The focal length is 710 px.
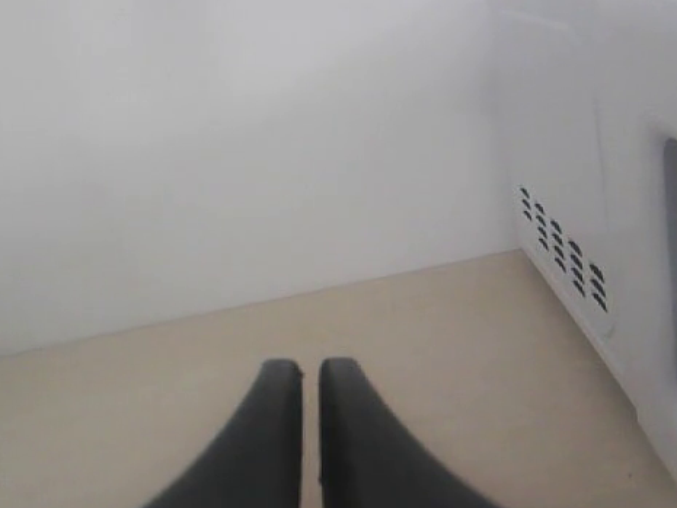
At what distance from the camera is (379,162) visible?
625 millimetres

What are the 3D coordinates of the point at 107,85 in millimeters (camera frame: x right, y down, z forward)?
(-188, -137, 577)

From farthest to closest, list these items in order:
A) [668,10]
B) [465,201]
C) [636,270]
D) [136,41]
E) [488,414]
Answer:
[465,201], [136,41], [488,414], [636,270], [668,10]

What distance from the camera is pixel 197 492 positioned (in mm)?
74

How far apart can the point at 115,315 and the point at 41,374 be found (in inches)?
3.23

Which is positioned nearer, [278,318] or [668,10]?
[668,10]

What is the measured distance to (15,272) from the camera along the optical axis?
0.641 meters

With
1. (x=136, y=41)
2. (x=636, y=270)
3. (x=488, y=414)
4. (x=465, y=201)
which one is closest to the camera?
(x=636, y=270)

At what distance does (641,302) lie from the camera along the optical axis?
1.235ft

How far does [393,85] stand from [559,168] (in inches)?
7.06

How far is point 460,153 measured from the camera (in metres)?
0.628

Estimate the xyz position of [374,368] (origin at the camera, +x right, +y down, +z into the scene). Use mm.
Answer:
(27, 87, 541)

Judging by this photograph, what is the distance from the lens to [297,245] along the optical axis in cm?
65.4

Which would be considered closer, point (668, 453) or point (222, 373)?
point (668, 453)

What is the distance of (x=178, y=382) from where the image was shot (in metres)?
0.577

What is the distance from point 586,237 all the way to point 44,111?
0.429 metres

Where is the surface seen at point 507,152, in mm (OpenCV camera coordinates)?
(146, -88, 626)

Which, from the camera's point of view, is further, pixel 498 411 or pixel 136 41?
pixel 136 41

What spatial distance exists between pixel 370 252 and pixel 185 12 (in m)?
0.262

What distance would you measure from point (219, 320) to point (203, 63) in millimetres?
235

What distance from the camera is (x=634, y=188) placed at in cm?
34.5

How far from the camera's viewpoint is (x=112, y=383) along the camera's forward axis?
597 millimetres

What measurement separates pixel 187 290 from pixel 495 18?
355 mm
